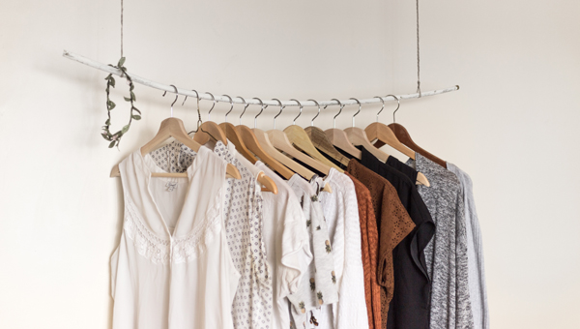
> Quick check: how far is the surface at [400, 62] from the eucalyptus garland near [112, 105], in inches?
59.6 inches
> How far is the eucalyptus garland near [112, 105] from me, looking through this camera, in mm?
1971 millimetres
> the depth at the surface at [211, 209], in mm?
2010 millimetres
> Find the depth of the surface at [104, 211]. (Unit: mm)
2182 millimetres
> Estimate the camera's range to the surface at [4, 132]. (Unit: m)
1.872 metres
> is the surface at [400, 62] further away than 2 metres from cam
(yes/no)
yes
